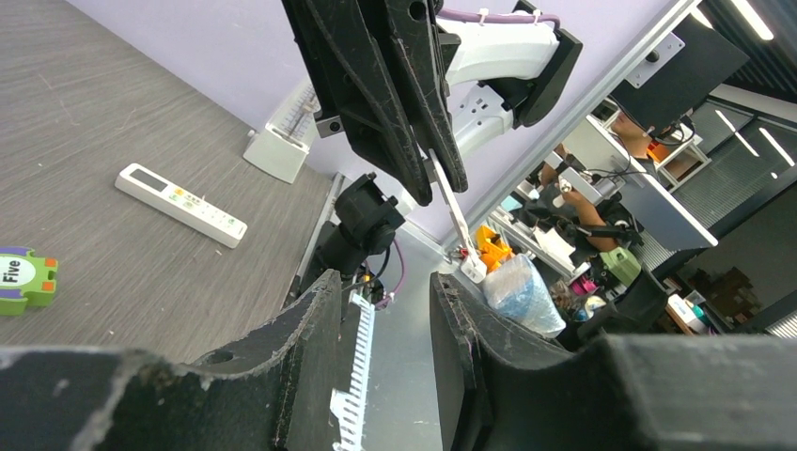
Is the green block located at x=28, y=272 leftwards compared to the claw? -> Yes
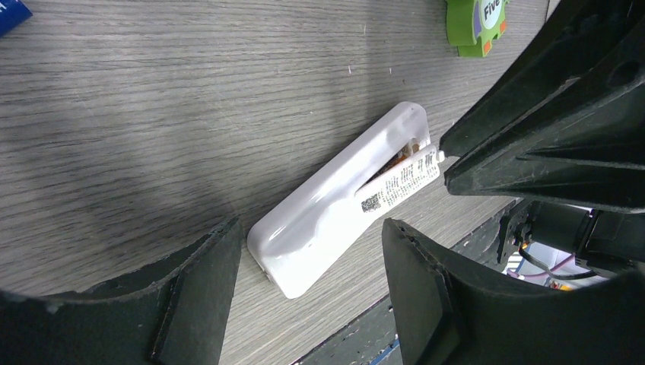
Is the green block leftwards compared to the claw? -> No
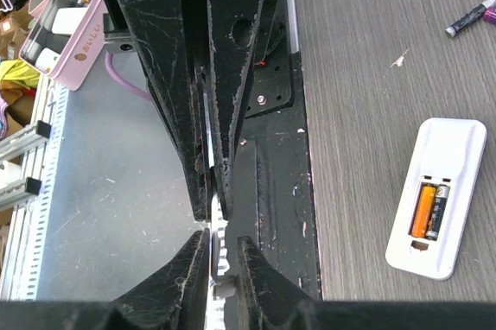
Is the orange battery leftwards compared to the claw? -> No
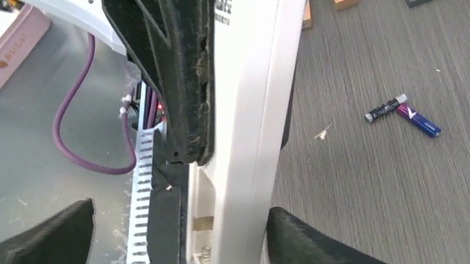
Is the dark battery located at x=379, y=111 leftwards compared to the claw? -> No
